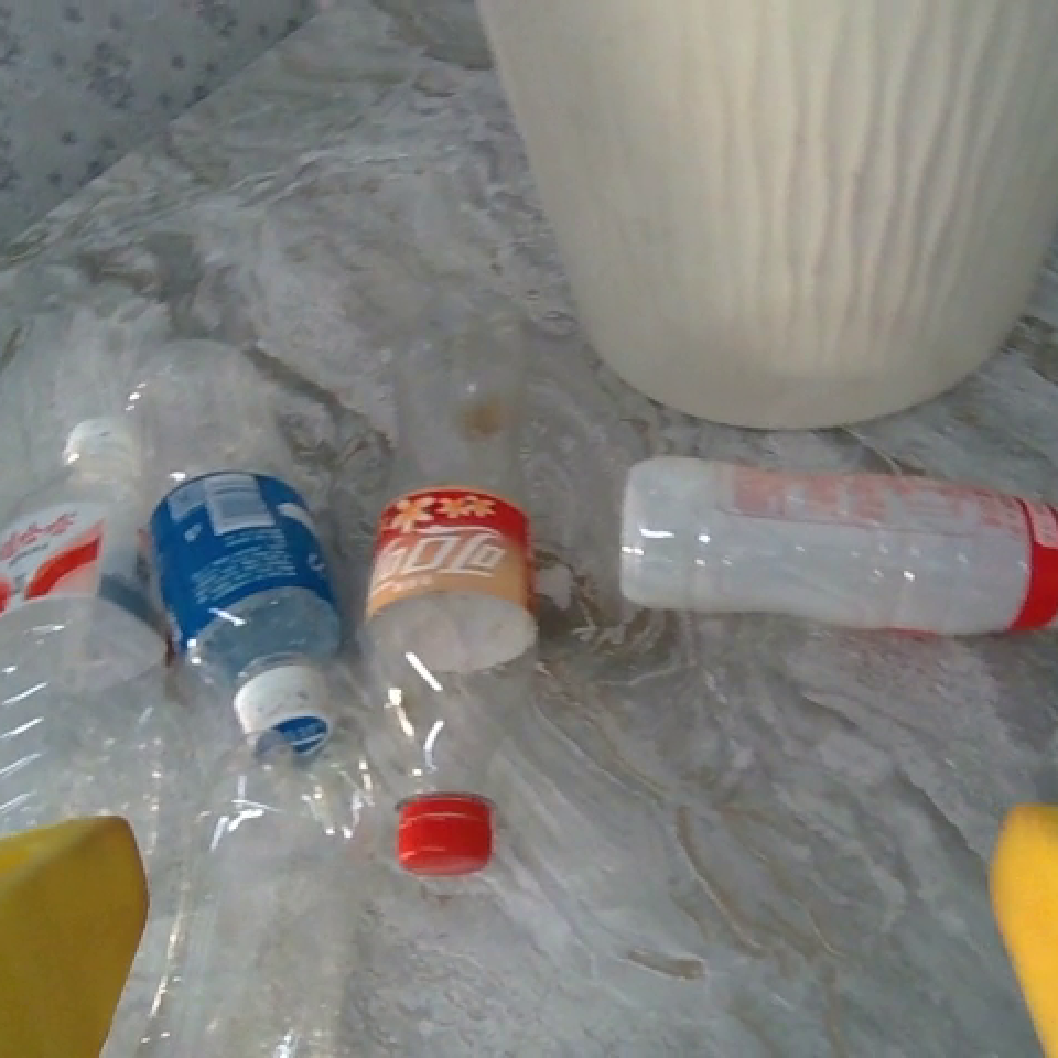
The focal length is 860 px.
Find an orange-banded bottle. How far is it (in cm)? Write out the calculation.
Location: (452, 629)
Opposite edges: (369, 588), (532, 588)
Apparent size = 532 - 369 = 163 px
True size ≈ 5.8 cm
Distance from the camera = focal length × true size / apparent size = 860 × 5.8 / 163 = 30.6 cm
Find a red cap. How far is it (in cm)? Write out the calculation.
Location: (448, 827)
Opposite edges: (400, 834), (490, 834)
Apparent size = 490 - 400 = 90 px
True size ≈ 2.8 cm
Distance from the camera = focal length × true size / apparent size = 860 × 2.8 / 90 = 26.8 cm
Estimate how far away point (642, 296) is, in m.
0.35
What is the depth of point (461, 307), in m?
0.47
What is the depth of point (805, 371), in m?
0.34
